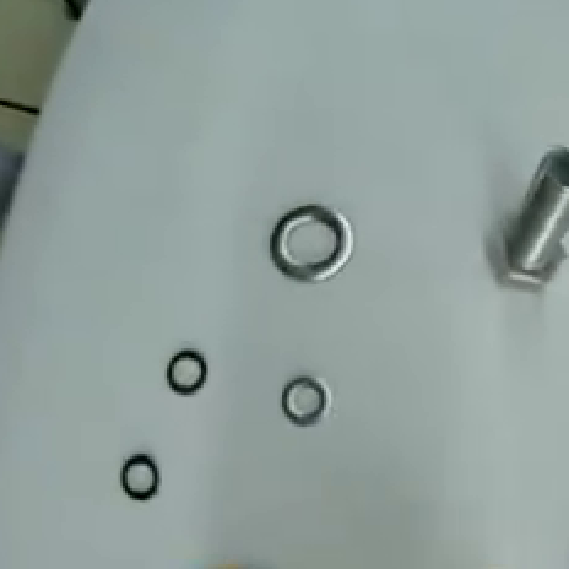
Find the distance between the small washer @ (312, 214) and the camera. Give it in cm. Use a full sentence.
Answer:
Along the camera's viewing axis, the small washer @ (312, 214) is 22.0 centimeters out.
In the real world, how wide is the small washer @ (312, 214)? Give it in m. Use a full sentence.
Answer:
Measured across, the small washer @ (312, 214) comes to 0.035 meters.
